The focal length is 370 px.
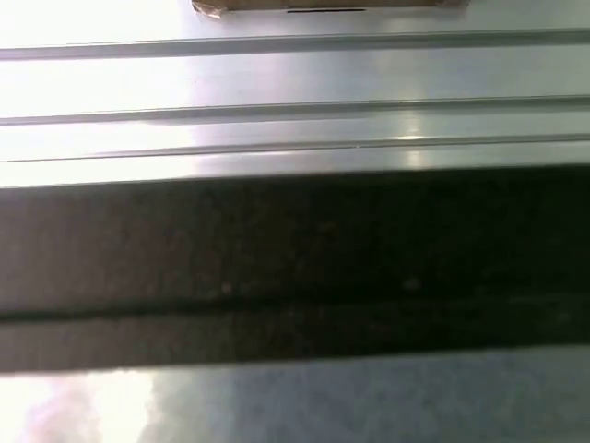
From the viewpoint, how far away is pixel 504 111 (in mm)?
205

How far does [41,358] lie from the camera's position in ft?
0.53

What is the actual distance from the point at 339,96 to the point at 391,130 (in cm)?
3.5

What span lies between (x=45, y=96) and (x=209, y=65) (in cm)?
9.3

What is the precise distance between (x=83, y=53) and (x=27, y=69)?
0.03m

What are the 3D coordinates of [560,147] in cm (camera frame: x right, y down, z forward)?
(15.2, -4.5, 20.6)

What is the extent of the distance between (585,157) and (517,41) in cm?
7.6

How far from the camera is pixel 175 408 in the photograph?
0.533 feet

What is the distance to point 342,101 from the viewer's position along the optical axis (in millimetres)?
204

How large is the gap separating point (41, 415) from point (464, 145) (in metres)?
0.25

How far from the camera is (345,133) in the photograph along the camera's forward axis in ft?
0.67

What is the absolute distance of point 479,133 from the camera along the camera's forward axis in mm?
205

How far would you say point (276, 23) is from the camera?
0.676 feet

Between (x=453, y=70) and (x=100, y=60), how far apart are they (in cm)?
19.9

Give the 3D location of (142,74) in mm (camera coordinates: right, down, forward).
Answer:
(-84, -84, 203)

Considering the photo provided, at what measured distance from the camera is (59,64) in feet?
0.67

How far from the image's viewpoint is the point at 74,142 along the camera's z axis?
20.1 cm

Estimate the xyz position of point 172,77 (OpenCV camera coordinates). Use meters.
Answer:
(-0.067, -0.083, 0.203)
